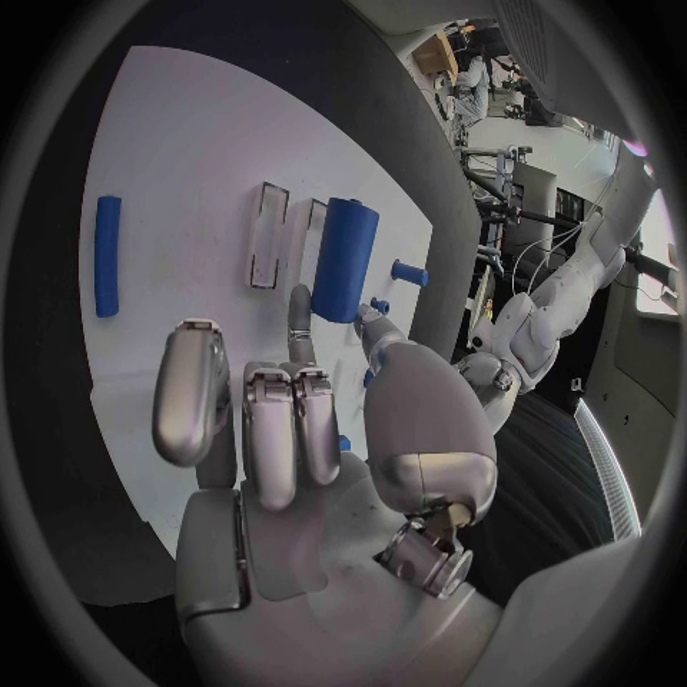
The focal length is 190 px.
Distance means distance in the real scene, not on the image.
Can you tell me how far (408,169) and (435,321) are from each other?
0.907ft

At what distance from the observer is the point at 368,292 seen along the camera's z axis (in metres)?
0.202

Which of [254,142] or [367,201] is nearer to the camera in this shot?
[254,142]

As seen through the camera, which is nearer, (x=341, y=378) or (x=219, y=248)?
(x=219, y=248)

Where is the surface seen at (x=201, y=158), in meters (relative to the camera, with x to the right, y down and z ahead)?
(-0.083, -0.089, 0.077)

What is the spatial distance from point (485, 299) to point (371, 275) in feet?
4.868

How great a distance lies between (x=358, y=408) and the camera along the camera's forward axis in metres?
0.271

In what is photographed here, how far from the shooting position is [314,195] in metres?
0.136

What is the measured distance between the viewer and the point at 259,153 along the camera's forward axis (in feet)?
0.325

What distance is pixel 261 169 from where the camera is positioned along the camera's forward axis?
4.09 inches

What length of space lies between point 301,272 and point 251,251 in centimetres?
3.7

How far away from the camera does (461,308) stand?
0.544 meters

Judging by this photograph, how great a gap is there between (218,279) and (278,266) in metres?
0.042

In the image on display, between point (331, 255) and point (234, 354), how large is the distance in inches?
3.62

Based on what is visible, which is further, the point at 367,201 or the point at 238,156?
the point at 367,201

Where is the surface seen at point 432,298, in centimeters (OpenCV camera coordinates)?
(18.8, -7.1, 35.4)

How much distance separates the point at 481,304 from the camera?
1.100m

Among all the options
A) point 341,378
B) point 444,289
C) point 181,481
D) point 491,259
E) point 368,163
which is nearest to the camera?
point 181,481

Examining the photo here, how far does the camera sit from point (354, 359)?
22.7cm

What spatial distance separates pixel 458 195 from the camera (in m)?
0.328

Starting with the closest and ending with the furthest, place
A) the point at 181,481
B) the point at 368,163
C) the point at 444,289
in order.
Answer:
the point at 181,481 < the point at 368,163 < the point at 444,289

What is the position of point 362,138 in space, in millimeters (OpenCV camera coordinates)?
(23, -160, 146)

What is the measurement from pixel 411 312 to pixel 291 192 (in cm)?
23.5
